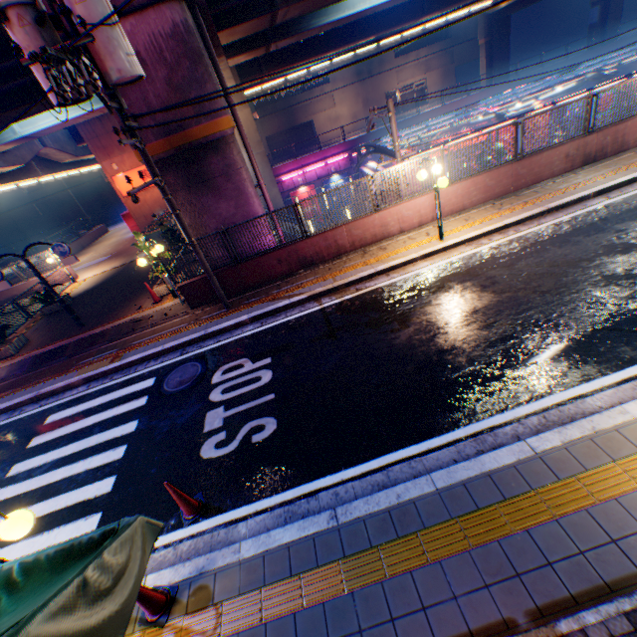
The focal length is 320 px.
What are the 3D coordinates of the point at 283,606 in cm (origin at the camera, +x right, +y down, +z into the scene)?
(-41, 331, 365)

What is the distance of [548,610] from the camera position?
3.02 meters

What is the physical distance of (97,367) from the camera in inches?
393

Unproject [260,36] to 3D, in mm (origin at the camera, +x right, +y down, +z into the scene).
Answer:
(-3014, -14604, 16484)

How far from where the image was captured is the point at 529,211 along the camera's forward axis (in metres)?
9.80

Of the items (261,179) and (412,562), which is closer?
(412,562)

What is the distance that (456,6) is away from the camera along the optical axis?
1045 inches

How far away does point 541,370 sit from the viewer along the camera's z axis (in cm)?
539

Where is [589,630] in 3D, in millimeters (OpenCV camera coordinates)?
(2438, 2805, 2863)

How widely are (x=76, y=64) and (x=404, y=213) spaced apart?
358 inches

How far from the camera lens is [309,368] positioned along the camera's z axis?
7.24m

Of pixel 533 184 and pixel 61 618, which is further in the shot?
pixel 533 184

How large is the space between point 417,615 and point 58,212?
2417 inches

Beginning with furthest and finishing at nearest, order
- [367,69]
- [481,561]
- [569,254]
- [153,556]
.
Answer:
[367,69]
[569,254]
[153,556]
[481,561]

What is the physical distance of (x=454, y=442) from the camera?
4.84 m

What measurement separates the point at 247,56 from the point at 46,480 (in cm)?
2057

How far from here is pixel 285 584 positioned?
3822 mm

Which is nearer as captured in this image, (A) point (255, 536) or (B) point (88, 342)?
(A) point (255, 536)

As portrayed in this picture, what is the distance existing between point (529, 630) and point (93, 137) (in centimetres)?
3206

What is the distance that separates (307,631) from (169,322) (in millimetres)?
9767

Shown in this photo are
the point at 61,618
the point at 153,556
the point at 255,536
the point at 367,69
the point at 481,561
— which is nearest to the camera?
the point at 61,618

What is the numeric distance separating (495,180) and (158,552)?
13305 millimetres

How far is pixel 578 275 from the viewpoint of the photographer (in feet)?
23.2
